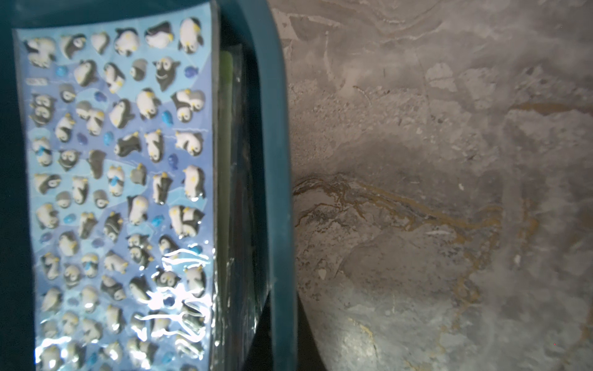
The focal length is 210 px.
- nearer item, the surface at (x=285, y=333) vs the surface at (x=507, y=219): The surface at (x=285, y=333).
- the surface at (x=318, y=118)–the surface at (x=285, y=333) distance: 112 mm.
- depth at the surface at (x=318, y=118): 135 mm.
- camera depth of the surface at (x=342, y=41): 130 mm.
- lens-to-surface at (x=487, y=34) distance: 103 mm.
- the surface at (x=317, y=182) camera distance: 135 mm.
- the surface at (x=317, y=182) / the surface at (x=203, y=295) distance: 86 mm.
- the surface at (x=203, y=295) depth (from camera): 82 mm.
